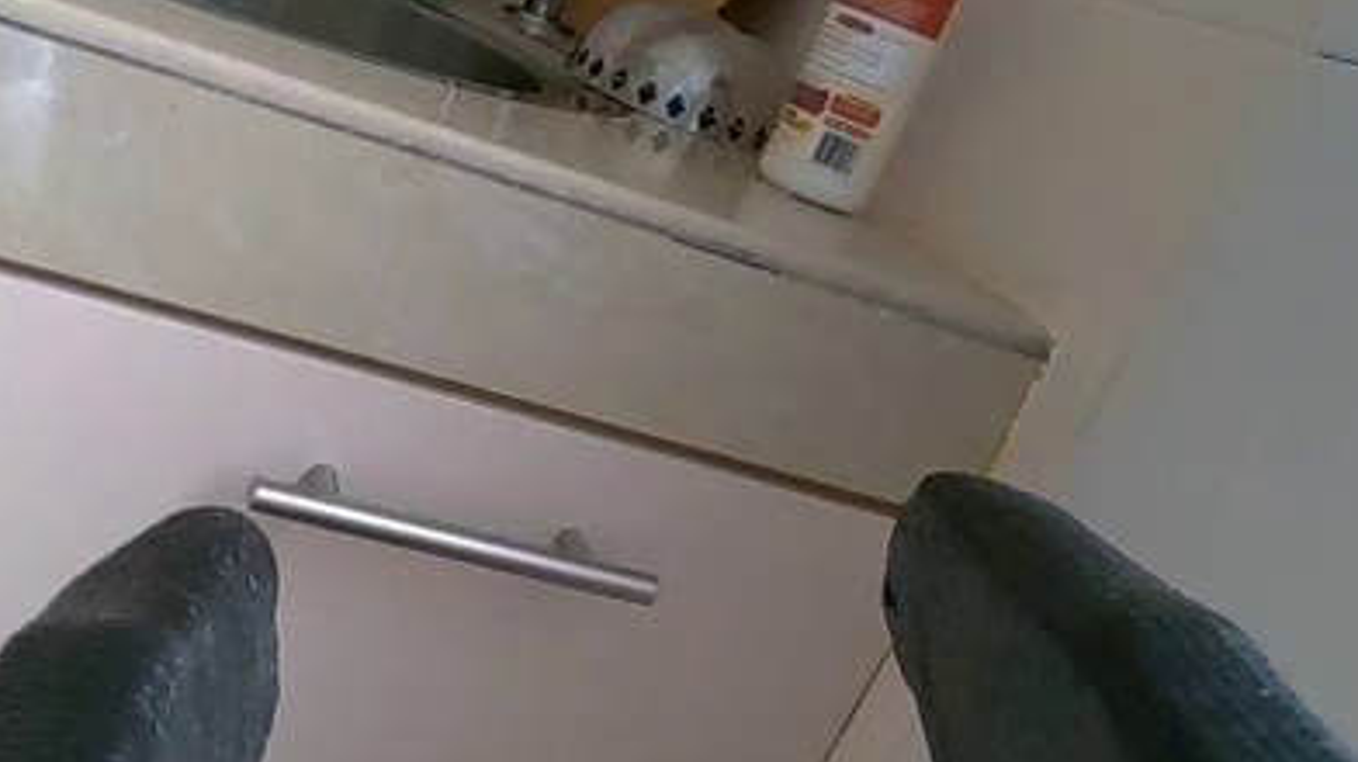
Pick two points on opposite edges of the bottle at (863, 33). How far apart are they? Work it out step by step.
Physical size ~ 4.9 cm
Opposite edges: (827, 17), (930, 65)
Size in the image = sqrt((930 - 827)**2 + (65 - 17)**2) = 114 px
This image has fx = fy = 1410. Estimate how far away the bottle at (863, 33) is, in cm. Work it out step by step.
Depth = focal length * physical size / size in the image = 1410 * 4.9 / 114 = 60.6 cm
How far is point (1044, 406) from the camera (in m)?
0.538
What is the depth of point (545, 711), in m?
0.572
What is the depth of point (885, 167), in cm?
68.3
